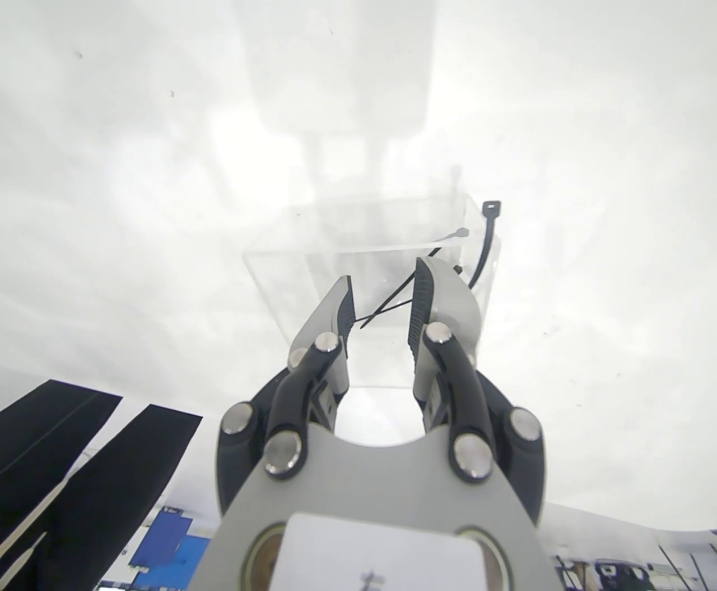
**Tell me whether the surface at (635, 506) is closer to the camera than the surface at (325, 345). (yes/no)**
No.

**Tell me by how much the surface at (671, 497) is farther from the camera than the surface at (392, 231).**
189mm, approximately.

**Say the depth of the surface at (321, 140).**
The camera is 106mm from the surface at (321, 140).

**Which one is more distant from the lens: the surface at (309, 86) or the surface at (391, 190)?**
Looks like the surface at (391, 190).

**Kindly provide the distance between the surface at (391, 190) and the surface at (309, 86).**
I'd say 51mm.

